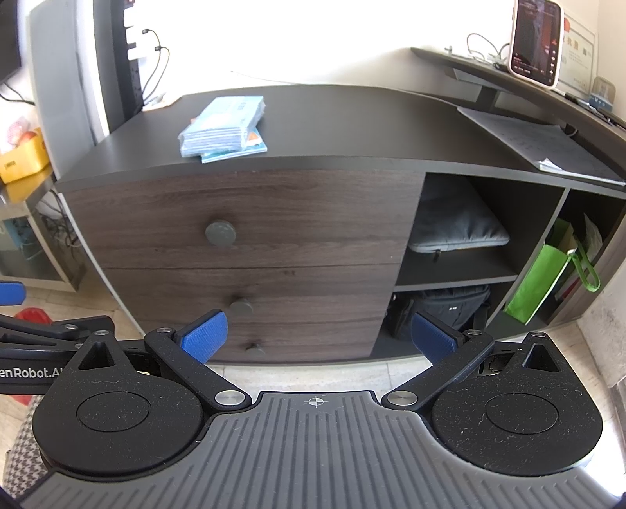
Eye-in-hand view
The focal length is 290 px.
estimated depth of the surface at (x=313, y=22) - 577 millimetres.
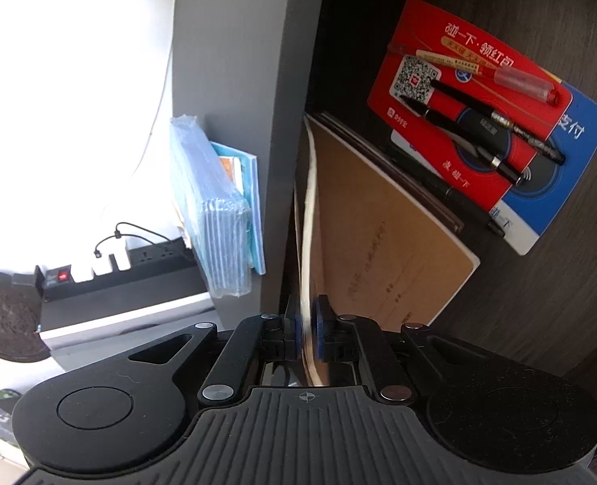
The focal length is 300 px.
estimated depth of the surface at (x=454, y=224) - 193 millimetres.
